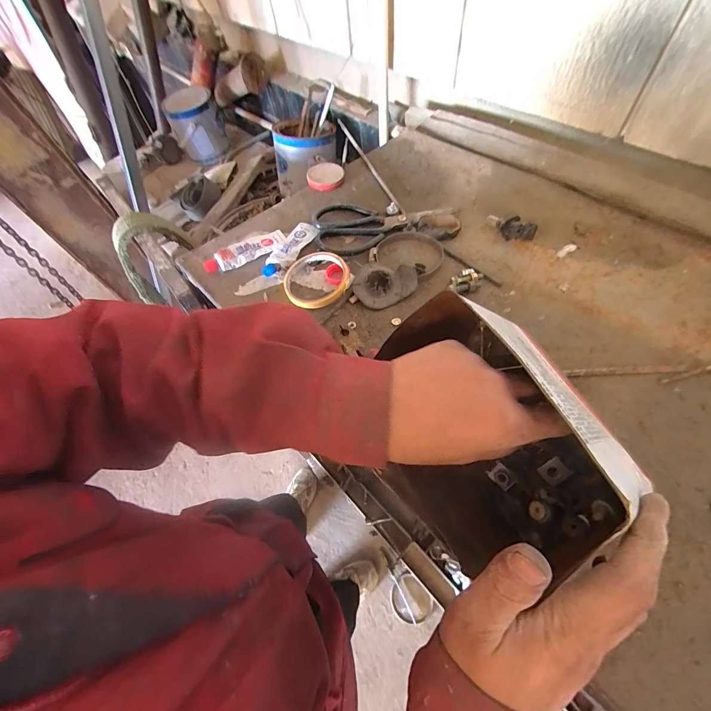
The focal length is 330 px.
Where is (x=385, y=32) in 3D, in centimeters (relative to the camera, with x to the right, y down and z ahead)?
(5.6, -61.6, 63.4)

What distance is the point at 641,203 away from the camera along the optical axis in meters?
0.472

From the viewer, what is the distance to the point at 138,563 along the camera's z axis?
238mm

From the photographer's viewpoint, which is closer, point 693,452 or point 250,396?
point 250,396

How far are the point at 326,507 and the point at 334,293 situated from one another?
1133 millimetres

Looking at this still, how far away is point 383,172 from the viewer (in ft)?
1.902

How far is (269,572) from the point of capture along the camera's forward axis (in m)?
0.342

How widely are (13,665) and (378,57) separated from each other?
95.2 centimetres

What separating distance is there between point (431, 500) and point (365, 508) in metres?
1.010

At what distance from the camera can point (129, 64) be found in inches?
66.60

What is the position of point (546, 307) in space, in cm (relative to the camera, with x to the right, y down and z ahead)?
(23.2, -5.8, 40.1)

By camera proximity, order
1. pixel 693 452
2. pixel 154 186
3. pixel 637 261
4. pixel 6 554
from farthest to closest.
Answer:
pixel 154 186, pixel 637 261, pixel 693 452, pixel 6 554

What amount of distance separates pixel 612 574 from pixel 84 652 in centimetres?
26.7

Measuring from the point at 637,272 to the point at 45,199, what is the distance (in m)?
1.291

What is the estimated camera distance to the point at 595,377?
34.8 centimetres

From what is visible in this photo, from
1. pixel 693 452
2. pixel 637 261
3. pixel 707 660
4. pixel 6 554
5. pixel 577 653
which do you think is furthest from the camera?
pixel 637 261

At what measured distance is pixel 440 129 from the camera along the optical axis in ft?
2.118

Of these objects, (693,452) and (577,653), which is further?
(693,452)

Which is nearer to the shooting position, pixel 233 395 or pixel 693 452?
pixel 233 395

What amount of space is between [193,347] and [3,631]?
0.154 metres

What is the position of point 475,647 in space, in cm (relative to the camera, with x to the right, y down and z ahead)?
(6.1, 14.7, 16.7)

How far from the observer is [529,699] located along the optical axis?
6.41 inches

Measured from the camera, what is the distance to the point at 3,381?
0.203m
